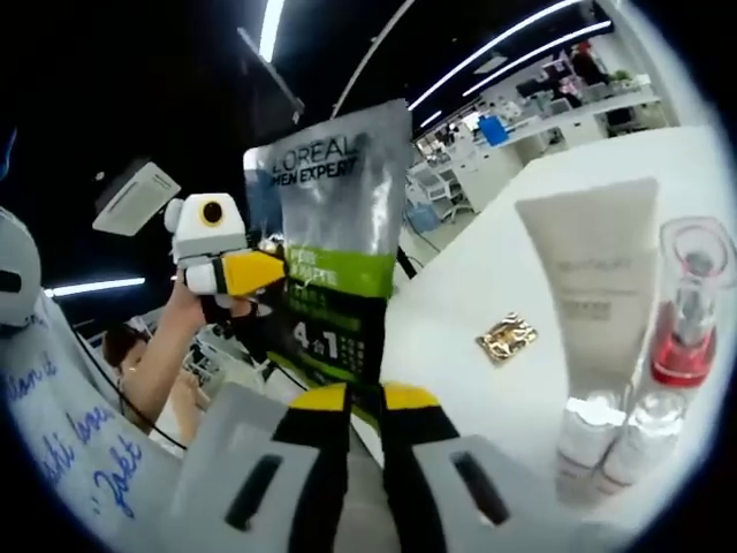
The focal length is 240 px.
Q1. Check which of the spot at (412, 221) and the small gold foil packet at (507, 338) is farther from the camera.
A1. the spot at (412, 221)

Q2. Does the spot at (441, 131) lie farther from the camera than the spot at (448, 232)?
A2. yes

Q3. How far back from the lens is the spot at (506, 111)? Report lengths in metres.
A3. approx. 3.45 metres

